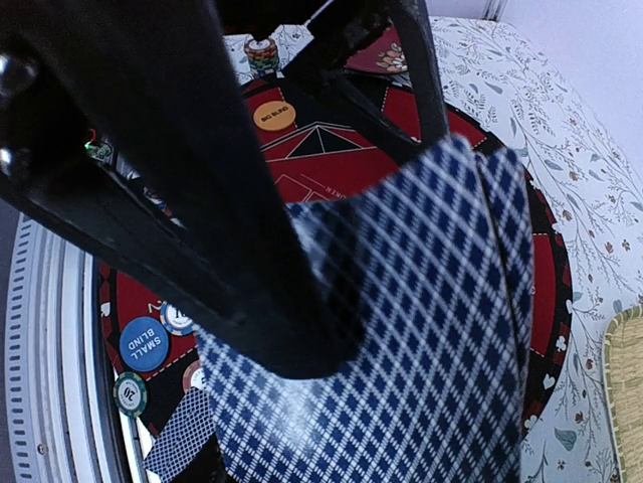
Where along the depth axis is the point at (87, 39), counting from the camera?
2.4 centimeters, roughly.
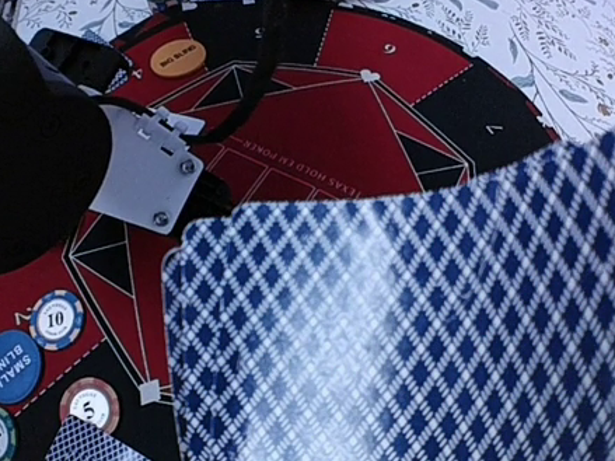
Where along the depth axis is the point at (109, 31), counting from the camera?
41.4 centimeters, roughly.
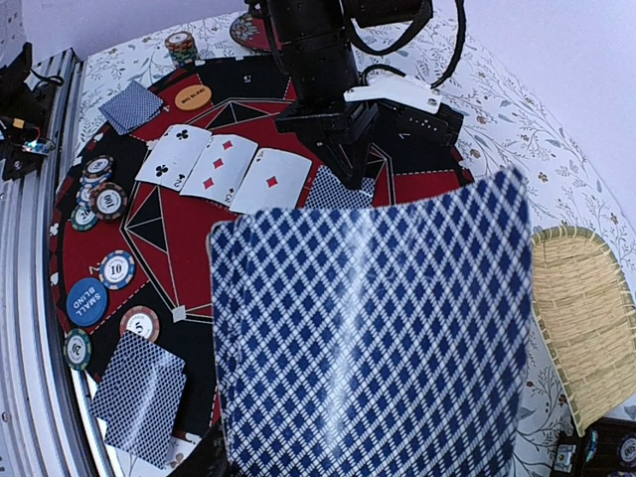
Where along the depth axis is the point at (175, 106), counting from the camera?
38.1 centimeters, roughly.
